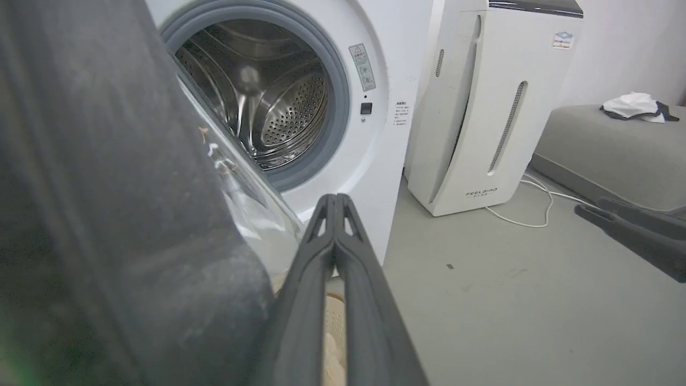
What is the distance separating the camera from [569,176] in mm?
1176

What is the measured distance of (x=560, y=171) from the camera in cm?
121.3

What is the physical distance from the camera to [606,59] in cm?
116.4

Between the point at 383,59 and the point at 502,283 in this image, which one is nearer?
the point at 383,59

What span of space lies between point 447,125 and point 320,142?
1.655 feet

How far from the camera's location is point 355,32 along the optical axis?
0.425 meters

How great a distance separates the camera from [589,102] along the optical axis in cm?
127.3

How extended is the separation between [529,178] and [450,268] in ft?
2.708

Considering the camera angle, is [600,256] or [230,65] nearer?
[230,65]

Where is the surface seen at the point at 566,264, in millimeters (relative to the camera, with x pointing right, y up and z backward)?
(734, -254, -816)

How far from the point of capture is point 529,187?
1203 mm

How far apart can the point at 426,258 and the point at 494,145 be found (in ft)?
1.430

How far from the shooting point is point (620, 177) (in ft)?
3.234

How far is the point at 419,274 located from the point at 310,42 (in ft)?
2.214

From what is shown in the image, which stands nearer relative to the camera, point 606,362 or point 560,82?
point 606,362

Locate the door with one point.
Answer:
[106, 215]

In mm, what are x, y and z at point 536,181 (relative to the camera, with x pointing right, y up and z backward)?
(957, 21, -1246)

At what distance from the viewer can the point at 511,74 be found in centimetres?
72.1
